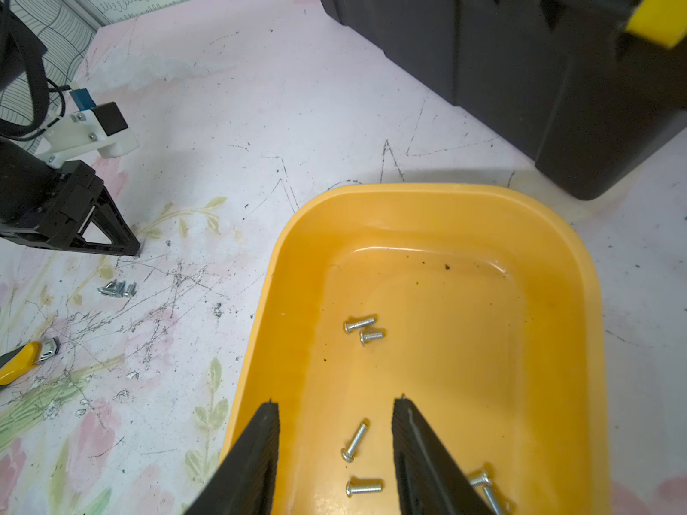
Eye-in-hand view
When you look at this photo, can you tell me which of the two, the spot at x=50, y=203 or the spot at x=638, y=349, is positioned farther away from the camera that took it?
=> spot at x=50, y=203
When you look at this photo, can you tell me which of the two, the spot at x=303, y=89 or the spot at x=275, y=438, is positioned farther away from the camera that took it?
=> spot at x=303, y=89
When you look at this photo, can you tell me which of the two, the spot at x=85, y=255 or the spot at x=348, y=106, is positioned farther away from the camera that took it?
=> spot at x=85, y=255
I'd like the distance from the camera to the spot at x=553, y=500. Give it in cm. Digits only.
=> 13.7
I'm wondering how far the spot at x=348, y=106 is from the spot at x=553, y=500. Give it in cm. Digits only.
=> 29.9
